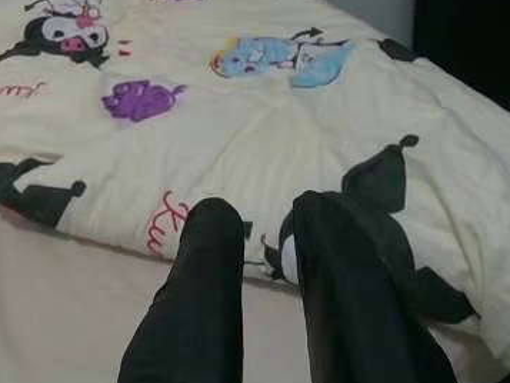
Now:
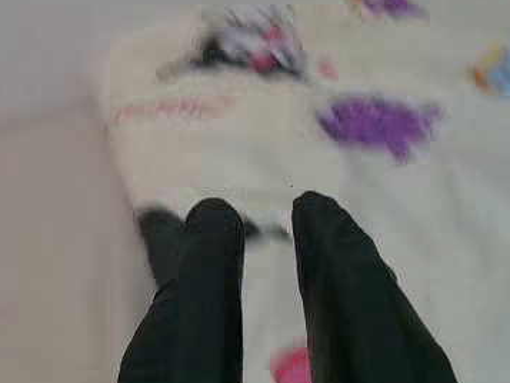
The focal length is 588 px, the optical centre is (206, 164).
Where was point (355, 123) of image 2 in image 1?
[127, 102]
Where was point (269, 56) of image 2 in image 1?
[79, 40]
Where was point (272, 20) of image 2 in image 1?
[83, 7]
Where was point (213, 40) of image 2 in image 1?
[37, 26]
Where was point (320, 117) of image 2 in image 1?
[104, 97]
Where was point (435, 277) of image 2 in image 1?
[147, 209]
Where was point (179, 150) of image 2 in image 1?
[3, 127]
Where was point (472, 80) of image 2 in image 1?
[212, 65]
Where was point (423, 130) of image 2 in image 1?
[170, 107]
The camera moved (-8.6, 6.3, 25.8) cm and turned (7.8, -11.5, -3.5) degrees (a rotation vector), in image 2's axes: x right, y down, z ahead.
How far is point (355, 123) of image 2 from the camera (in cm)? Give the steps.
Same point in image 1: (127, 102)
Lens distortion: small
With the camera's turn undone = (127, 102) rotated by (-7.8, 11.5, 3.5) degrees = (247, 182)
Disparity in x = 247 - 355 = -108 px
Pixels from centre = 247 - 206 = 41 px
Depth = (focal length * move right - pixels from centre * move ahead) / disparity = (588 * (-8.6) - 41 * 25.8) / (-108) = (-5056.8 - 1057.8) / (-108) = -6114.6 / (-108) = 56.6 cm
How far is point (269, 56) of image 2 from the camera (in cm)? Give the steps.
Same point in image 1: (79, 40)
Lens distortion: small
With the camera's turn undone = (79, 40) rotated by (-7.8, 11.5, 3.5) degrees = (205, 120)
Disparity in x = 205 - 269 = -64 px
Pixels from centre = 205 - 206 = -1 px
Depth = (focal length * move right - pixels from centre * move ahead) / disparity = (588 * (-8.6) - (-1) * 25.8) / (-64) = (-5056.8 - (-25.8)) / (-64) = -5031 / (-64) = 78.6 cm
